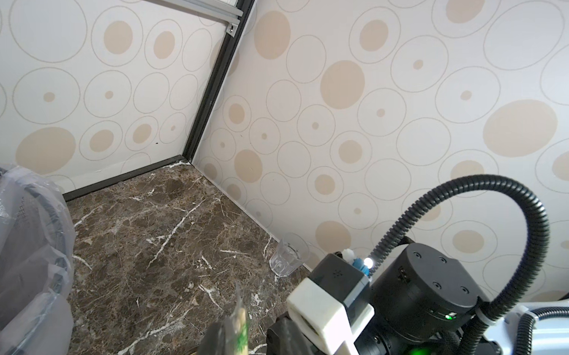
Which lies at the greater depth: the spot at (134, 126) or the spot at (42, 163)? Answer: The spot at (134, 126), it's more distant.
Work out how far the spot at (186, 81) is from the camera's viewpoint. (Unit: millimeters) Answer: About 680 mm from the camera.
Could you tell me how far apart the spot at (42, 163) and the spot at (167, 91) really are? (Unit: millimeters) Answer: 314 mm or so.
Verify: the spot at (167, 91) has smaller depth from the camera than the spot at (303, 168). True or false? Answer: True
What's the 3D distance the spot at (186, 81) to the spot at (134, 126)? (Unit: millimeters) Answer: Somewhere around 182 mm.
Can you estimate how far the spot at (406, 10) is from the spot at (226, 274)? (Unit: millimeters) Answer: Approximately 670 mm.
depth of the spot at (226, 274)
(Unit: millimeters) Answer: Looks like 594 mm.
